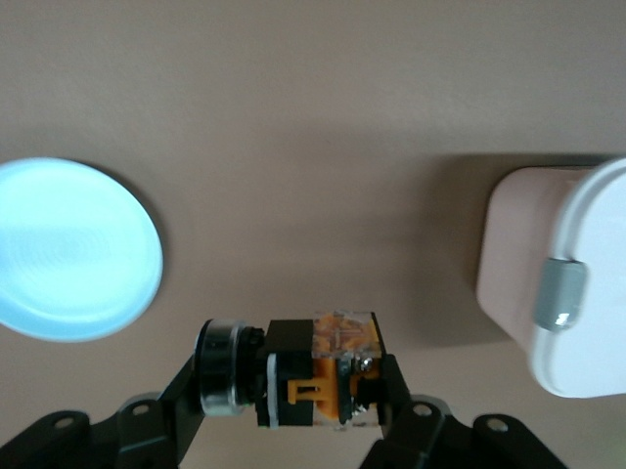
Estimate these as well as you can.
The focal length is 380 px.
Where along the depth axis is the blue plate @ <73, 248>, counting from the camera?
a: 14.8 inches
b: 29.4 inches
c: 20.9 inches
d: 10.6 inches
a
Is the orange switch @ <322, 376> located more distant from the camera compared to point <460, 252>?
a: No
b: Yes
a
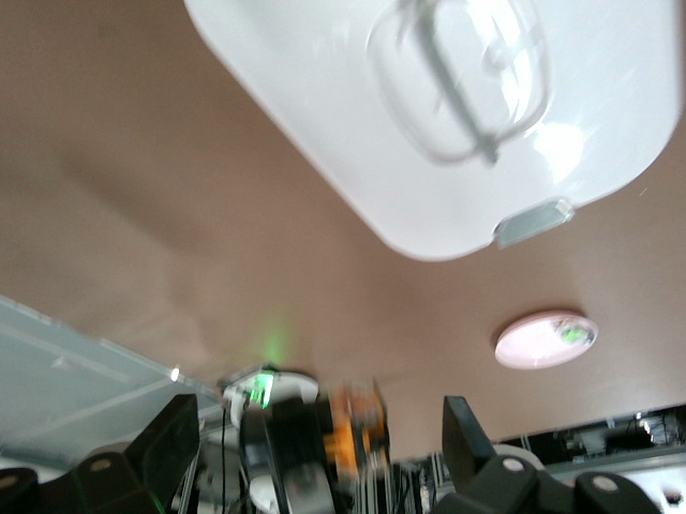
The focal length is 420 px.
Where along the depth axis is the switch @ <359, 428>, counting from the camera?
a: 13.3 inches
b: 28.4 inches
a
Is point <369, 425> located more distant from the camera compared to point <147, 71>?
a: Yes
b: No
b
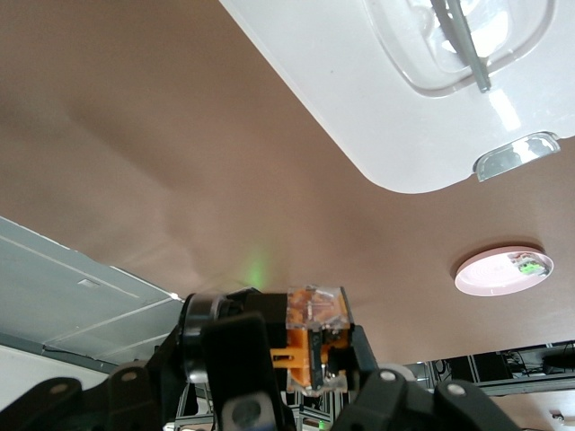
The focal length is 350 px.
Where along the depth axis is point <352, 376>, counting from the camera?
a: 5.3 inches
b: 8.1 inches
a
Is point <416, 25> located more distant from the camera compared to point <314, 324>?
a: Yes
b: No
a
